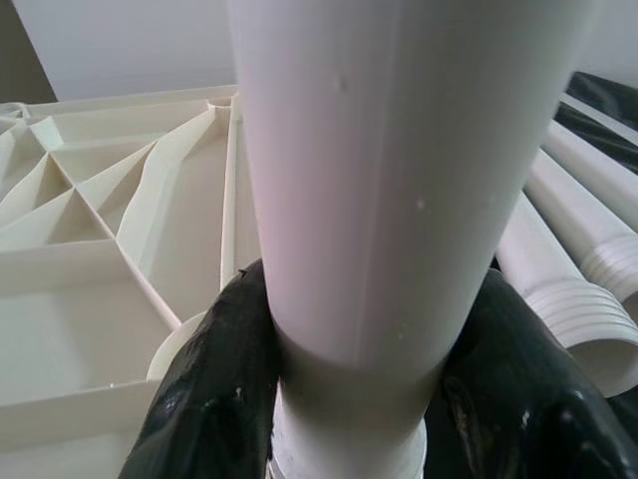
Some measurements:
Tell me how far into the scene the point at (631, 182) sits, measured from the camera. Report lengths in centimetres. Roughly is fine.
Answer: Approximately 24 centimetres
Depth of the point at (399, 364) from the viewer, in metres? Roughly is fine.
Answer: Approximately 0.06 metres
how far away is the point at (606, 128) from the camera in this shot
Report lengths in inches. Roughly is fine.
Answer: Approximately 15 inches
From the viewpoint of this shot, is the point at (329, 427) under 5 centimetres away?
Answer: No
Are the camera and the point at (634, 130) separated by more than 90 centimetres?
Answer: No
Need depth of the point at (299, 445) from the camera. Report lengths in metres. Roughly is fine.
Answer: Approximately 0.08 metres
